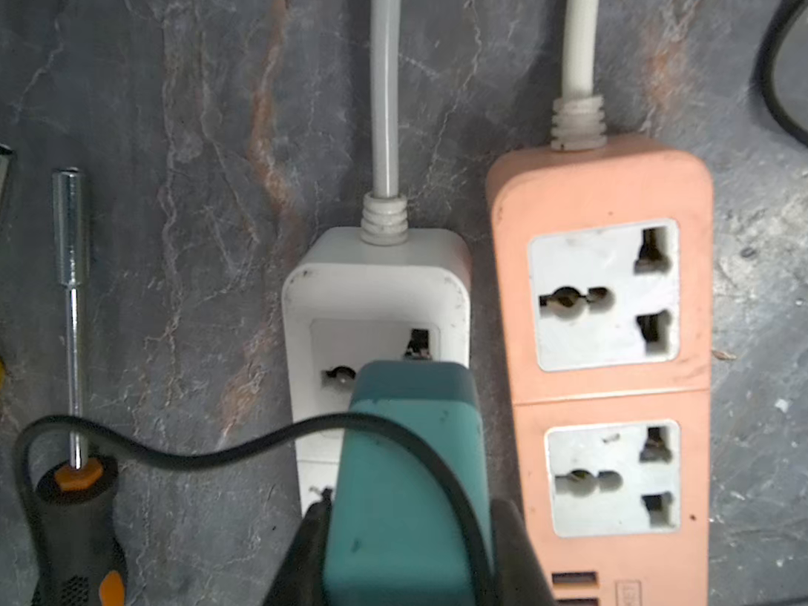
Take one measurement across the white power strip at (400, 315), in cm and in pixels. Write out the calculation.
True span: about 4.9 cm
Opposite edges: (283, 327), (470, 309)
Span in pixels = sqrt((470 - 283)^2 + (327 - 309)^2) = 188 px
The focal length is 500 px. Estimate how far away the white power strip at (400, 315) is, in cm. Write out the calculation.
Depth = focal length * true span / span in pixels = 500 * 4.9 / 188 = 13.0 cm
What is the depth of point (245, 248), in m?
0.158
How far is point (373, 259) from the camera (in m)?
0.125
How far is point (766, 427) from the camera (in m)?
0.156
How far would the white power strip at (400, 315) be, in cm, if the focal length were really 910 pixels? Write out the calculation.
Depth = focal length * true span / span in pixels = 910 * 4.9 / 188 = 23.7 cm
